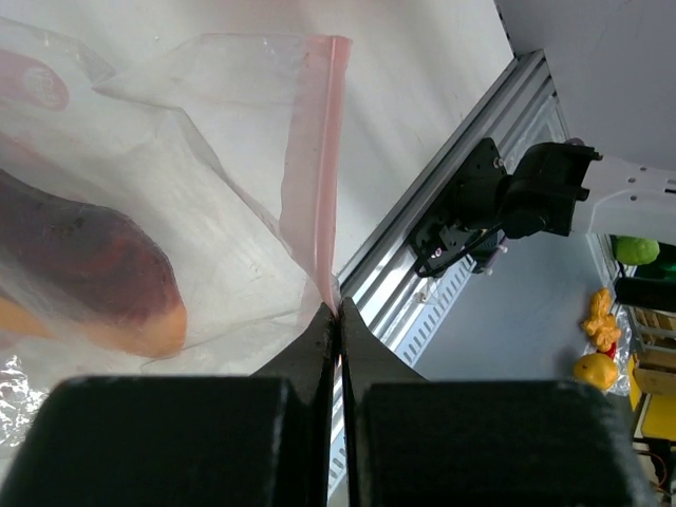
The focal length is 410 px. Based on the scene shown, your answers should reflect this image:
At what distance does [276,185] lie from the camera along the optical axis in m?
0.350

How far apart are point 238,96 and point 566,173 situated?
310mm

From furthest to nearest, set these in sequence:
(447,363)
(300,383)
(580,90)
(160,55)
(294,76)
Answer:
(580,90) → (447,363) → (294,76) → (160,55) → (300,383)

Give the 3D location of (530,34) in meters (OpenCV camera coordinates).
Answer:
(0.286, -0.336, 0.618)

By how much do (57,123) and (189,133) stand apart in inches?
3.30

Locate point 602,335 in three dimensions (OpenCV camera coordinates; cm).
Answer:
(49.7, 14.9, 77.9)

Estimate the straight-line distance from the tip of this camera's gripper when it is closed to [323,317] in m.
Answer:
0.027

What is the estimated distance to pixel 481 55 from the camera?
0.537 metres

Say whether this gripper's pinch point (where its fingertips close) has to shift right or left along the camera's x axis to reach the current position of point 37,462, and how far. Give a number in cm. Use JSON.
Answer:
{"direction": "left", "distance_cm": 2.1}

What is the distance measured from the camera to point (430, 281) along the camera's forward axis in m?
0.489

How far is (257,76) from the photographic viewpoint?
34.5cm

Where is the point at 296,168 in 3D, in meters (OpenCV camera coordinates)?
(-0.040, -0.077, 0.361)

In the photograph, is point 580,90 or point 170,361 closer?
point 170,361

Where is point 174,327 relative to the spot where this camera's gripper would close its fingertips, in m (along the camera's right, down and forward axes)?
(-0.122, 0.035, 0.157)

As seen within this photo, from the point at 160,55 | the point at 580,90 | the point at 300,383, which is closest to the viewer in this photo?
the point at 300,383

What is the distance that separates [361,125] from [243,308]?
0.709 ft

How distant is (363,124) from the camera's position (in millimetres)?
417

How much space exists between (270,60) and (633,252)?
0.822m

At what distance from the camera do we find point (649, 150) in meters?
0.641

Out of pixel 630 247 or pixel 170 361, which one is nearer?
pixel 170 361

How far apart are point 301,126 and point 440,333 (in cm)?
29.8

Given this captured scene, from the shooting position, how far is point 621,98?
0.613m

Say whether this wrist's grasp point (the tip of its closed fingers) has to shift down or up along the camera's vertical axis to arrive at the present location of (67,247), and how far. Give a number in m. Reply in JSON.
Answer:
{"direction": "up", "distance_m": 0.024}

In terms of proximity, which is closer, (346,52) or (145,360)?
(145,360)

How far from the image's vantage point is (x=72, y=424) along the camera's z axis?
32 mm

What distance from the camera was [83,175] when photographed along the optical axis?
274 mm

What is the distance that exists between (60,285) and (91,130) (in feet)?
0.344
